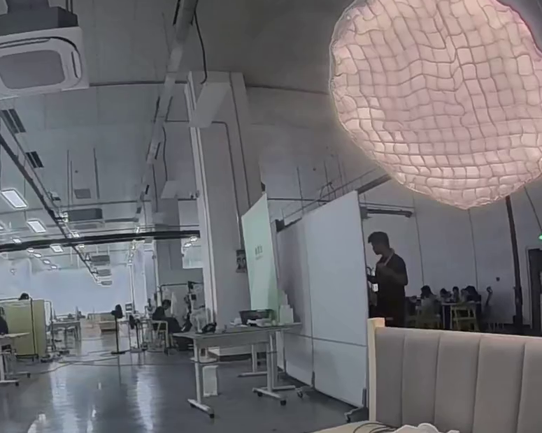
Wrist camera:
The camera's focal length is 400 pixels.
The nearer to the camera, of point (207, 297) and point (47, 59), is point (47, 59).
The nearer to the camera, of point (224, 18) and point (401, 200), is point (224, 18).
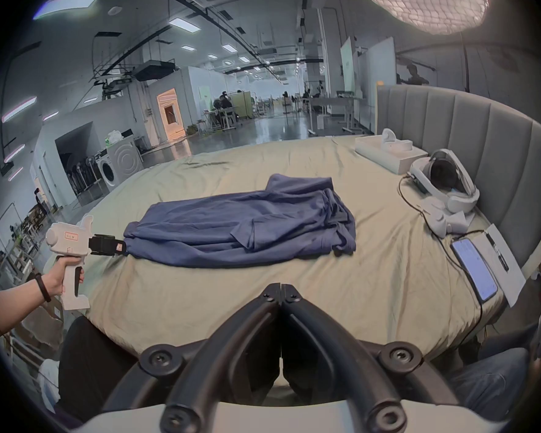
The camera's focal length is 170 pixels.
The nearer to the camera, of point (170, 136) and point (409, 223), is point (409, 223).
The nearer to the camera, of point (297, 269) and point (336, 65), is point (297, 269).
